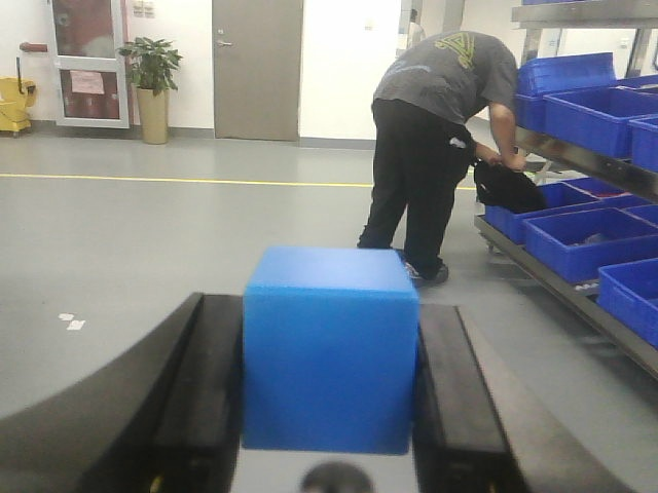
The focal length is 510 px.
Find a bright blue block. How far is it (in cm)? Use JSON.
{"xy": [332, 312], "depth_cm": 9.5}
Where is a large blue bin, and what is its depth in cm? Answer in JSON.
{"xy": [592, 235], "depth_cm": 215.1}
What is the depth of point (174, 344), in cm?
9.1
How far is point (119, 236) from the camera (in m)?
2.649
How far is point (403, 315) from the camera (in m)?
0.094
